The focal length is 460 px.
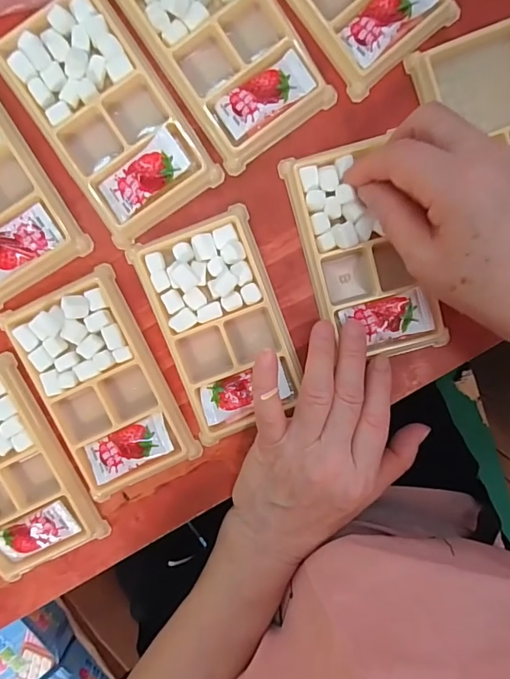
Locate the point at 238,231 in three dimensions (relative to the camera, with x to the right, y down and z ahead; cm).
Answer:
(-1.1, -6.6, 29.6)

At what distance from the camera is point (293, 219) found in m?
0.31

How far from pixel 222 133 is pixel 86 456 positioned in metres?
0.22

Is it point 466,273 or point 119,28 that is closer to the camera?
point 466,273

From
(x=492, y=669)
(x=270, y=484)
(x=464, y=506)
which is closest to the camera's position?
(x=492, y=669)

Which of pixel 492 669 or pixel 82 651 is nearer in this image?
pixel 492 669

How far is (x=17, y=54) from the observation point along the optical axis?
286 mm

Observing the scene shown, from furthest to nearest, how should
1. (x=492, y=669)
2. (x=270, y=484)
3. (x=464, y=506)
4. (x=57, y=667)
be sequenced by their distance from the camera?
1. (x=57, y=667)
2. (x=464, y=506)
3. (x=270, y=484)
4. (x=492, y=669)

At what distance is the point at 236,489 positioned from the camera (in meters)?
0.30

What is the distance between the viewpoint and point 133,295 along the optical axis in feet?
1.00

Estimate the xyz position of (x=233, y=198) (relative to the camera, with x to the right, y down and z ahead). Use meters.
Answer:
(-0.014, -0.089, 0.306)

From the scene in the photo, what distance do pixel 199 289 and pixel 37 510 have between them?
0.18 metres

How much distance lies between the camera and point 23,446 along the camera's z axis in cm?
29.8

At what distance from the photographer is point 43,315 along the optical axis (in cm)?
29.3

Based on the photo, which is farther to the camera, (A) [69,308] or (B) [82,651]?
(B) [82,651]

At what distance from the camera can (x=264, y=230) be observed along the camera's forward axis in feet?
1.00

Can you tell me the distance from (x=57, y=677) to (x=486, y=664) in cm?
61.6

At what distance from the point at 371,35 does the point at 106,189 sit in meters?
0.18

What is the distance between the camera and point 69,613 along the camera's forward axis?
0.64 meters

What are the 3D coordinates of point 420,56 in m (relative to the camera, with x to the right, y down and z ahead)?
(0.099, -0.169, 0.295)

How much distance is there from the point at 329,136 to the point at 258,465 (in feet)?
0.70

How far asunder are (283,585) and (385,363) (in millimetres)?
166

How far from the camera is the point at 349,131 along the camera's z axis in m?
0.31
